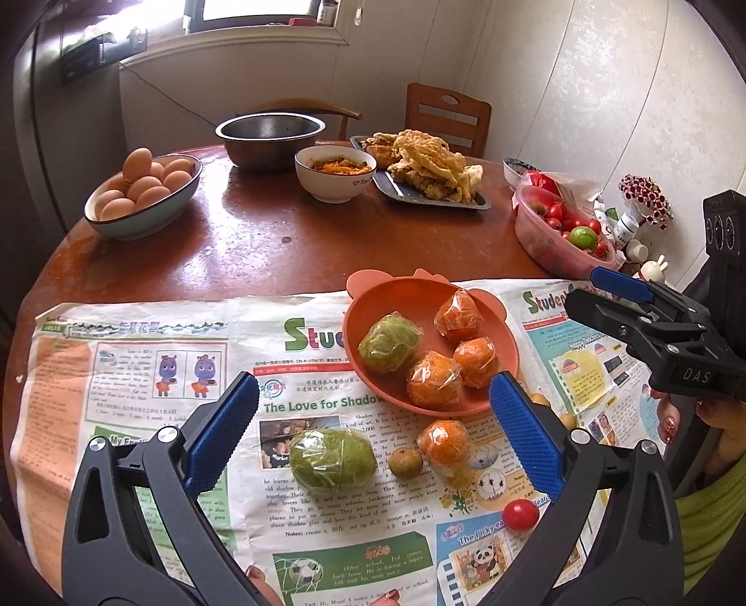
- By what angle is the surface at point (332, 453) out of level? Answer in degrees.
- 16 deg
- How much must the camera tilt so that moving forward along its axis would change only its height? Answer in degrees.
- 42 deg
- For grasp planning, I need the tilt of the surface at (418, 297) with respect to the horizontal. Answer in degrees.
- 40 deg
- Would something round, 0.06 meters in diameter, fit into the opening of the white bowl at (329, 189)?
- yes
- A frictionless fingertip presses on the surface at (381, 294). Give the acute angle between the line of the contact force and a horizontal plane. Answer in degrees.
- 45 deg
